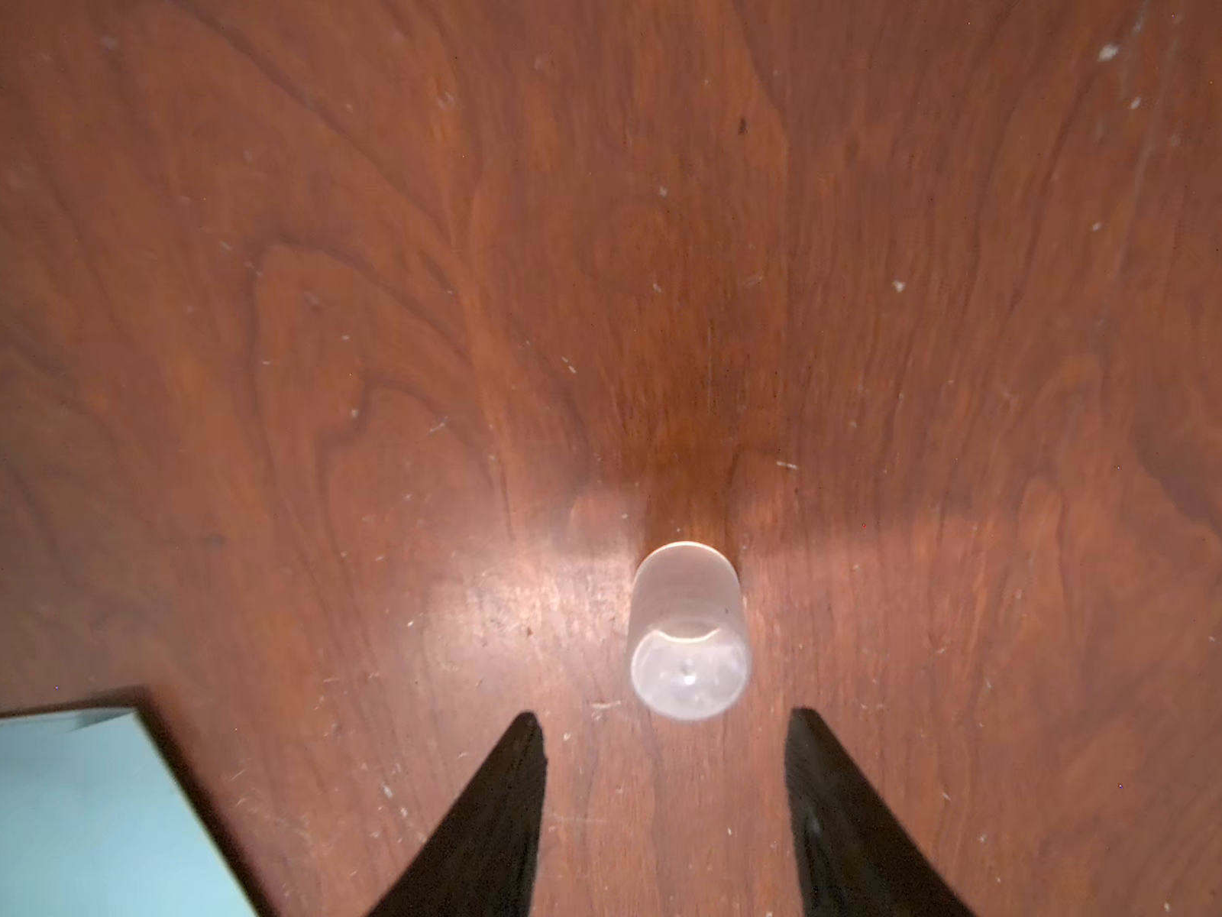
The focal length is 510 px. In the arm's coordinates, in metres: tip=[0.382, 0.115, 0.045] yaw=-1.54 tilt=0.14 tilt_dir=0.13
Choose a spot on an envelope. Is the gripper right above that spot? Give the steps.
Envelope: at (58, 817)
Going straight down, the gripper lands at: (658, 701)
Error right in the picture ≈ -0.175 m
Error up in the picture ≈ -0.067 m
Picture right, in the arm's axes = (cos(yaw), sin(yaw)) = (cos(-1.54), sin(-1.54)) = (0.031, -1.000)
Picture up, in the arm's axes = (-sin(yaw), cos(yaw)) = (1.000, 0.031)
Move = error right × picture right + error up × picture up = -0.175 × (0.031, -1.000) + (-0.067) × (1.000, 0.031) = (-0.072, 0.173) m
New position = tip + move = (0.382, 0.115) + (-0.072, 0.173) = (0.310, 0.288) m
Distance to move = √((-0.072)² + 0.173²) = 0.187 m
Lined up (within 0.02 m)? 0.187 ≥ 0.02, so no
